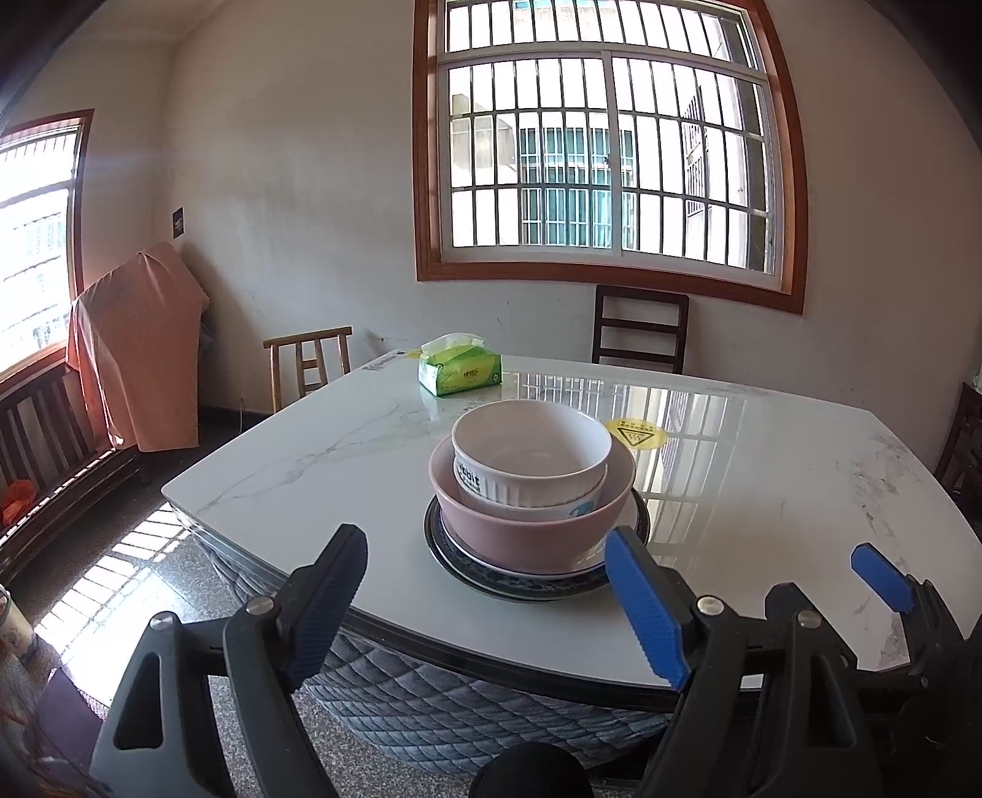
To place the yellow warning sticker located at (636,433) at the green tissue pack, the robot would have to move it horizontally to the left in the image.
For the yellow warning sticker located at (636,433) to end up where the white bowl located at (523,453) is, the camera-frame move is 18.9 cm to the left, 1.0 cm down and 21.6 cm back.
versus the white bowl located at (523,453), the green tissue pack in camera depth: farther
toward the pink bowl located at (529,547), the camera-relative depth direction for the green tissue pack: closer
Considering only the image's vertical axis, the way the green tissue pack lies from the pink bowl located at (529,547) is up.
